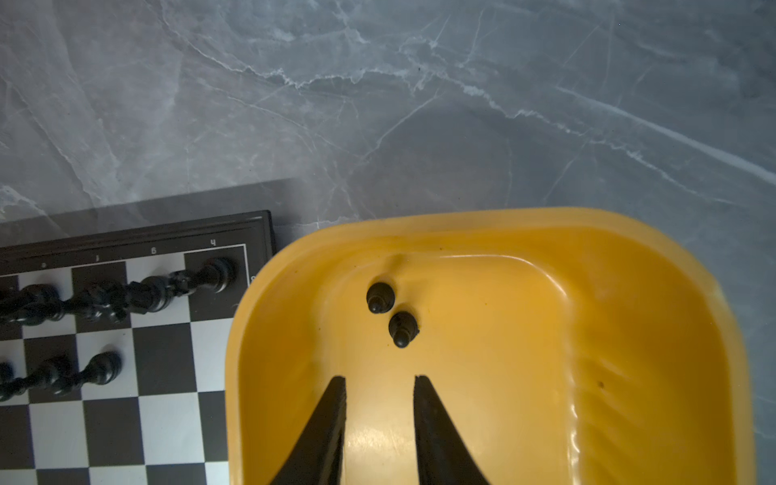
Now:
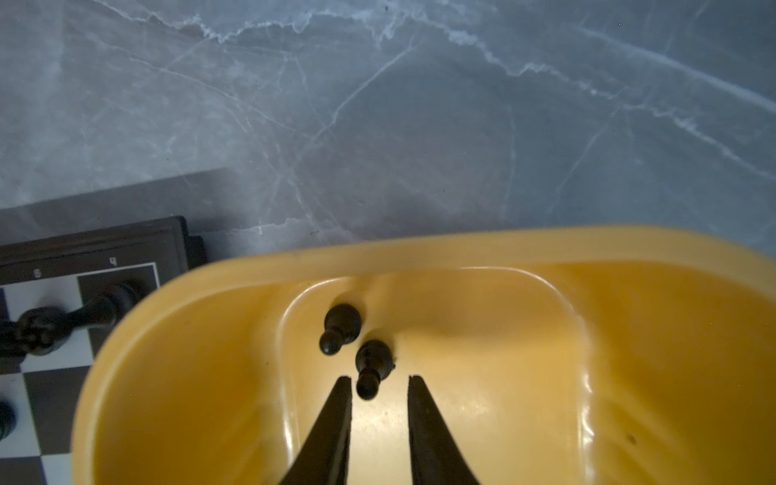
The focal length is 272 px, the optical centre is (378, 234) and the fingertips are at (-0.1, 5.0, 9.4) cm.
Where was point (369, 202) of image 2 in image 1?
[402, 206]
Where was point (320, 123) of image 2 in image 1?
[367, 147]
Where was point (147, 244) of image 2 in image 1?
[241, 230]
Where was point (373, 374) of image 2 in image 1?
[406, 330]
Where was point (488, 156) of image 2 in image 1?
[492, 174]
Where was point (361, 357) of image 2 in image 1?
[393, 322]
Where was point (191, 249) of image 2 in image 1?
[271, 236]
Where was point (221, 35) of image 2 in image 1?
[297, 83]
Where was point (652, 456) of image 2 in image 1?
[615, 393]
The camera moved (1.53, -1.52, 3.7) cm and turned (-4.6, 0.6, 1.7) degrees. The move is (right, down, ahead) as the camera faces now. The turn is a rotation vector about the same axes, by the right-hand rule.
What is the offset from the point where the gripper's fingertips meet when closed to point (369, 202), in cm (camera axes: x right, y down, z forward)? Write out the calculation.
In image 1: (402, 206)
Lens distortion: small
With the camera's turn undone = (402, 206) rotated by (4.6, -0.6, -1.7) degrees = (398, 183)
Shift in x = 398 − 369 = 29 px
Pixels from centre = 398 − 378 = 20 px
Depth = (focal length × move right − pixels from centre × move ahead) ÷ shift = (272 × 1.53 − 20 × 3.7) ÷ 29 = (416.16 − 74) ÷ 29 = 342.16 ÷ 29 = 11.8 cm
Right of the camera = (x − centre x) × depth ÷ focal length = (369 − 378) × 11.8 ÷ 272 = -0.4 cm
Down from the camera = (y − centre y) × depth ÷ focal length = (202 − 234) × 11.8 ÷ 272 = -1.4 cm
Offset = (right, down, depth) − fingertips = (-0.4, -1.4, 11.8) − (-0.1, 5.0, 9.4) = (-0.3, -6.4, 2.4) cm
If I closed now, would that point be between the fingertips? no
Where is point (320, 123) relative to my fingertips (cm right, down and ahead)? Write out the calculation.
In image 1: (367, 147)
Lens distortion: small
With the camera's turn undone = (367, 147) rotated by (4.6, -0.6, -1.7) degrees = (361, 123)
Shift in x = 361 − 320 = 41 px
Pixels from centre = 361 − 378 = -17 px
Depth = (focal length × move right − pixels from centre × move ahead) ÷ shift = (272 × 1.53 − (-17) × 3.7) ÷ 41 = (416.16 − (-62.9)) ÷ 41 = 479.06 ÷ 41 = 11.7 cm
Right of the camera ≈ -2.5 cm
Down from the camera ≈ -4.5 cm
Offset = (right, down, depth) − fingertips = (-2.5, -4.5, 11.7) − (-0.1, 5.0, 9.4) = (-2.4, -9.5, 2.3) cm
If I closed now, would that point be between the fingertips? no
